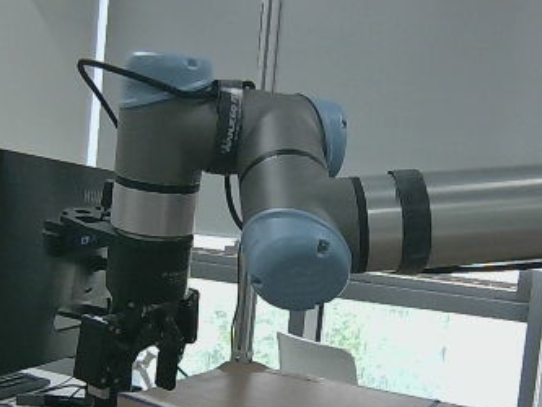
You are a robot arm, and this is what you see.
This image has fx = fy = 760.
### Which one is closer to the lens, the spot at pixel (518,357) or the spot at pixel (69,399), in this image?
the spot at pixel (69,399)

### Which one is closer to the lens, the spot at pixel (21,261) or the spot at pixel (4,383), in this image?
the spot at pixel (21,261)

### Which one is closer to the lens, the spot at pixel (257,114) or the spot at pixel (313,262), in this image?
the spot at pixel (313,262)

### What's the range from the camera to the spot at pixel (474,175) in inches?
about 20.9 inches

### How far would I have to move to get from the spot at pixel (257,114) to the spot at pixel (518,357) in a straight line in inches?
about 90.8 inches

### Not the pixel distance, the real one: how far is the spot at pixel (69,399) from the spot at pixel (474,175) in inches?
about 36.7 inches

